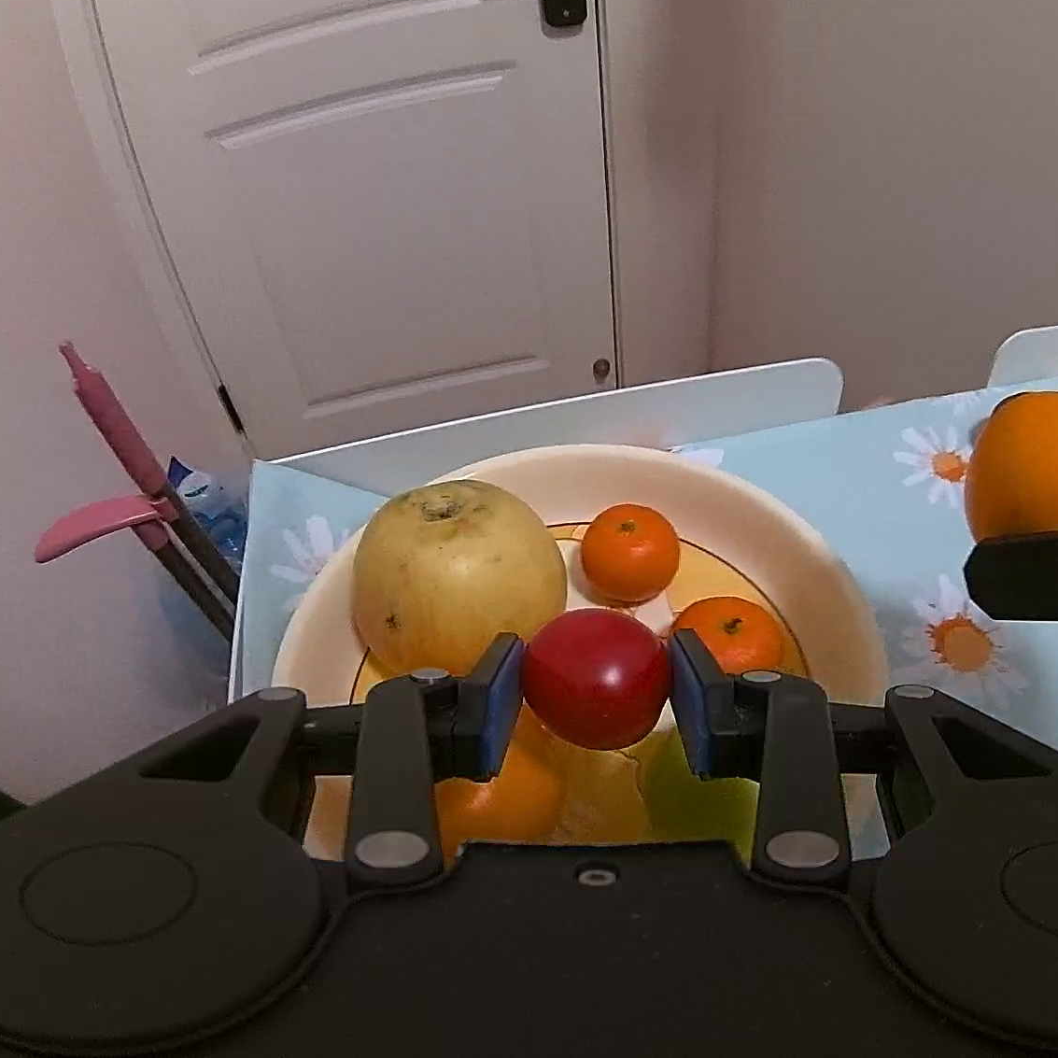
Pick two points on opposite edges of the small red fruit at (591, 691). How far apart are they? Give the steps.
Actual size ≈ 2.9 cm
Edges: (576, 745), (614, 611)
Size in the image = √((614 − 576)² + (745 − 611)²) = 139 px
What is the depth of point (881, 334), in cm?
77.0
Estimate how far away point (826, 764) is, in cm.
7.8
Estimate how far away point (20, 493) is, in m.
0.611
